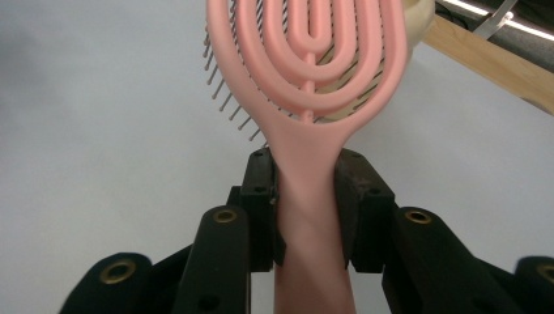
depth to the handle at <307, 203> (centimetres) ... 7.5
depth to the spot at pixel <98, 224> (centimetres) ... 19.7
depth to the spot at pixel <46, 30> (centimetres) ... 29.3
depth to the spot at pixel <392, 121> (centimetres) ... 25.5
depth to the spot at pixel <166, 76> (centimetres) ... 26.9
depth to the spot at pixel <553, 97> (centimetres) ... 30.7
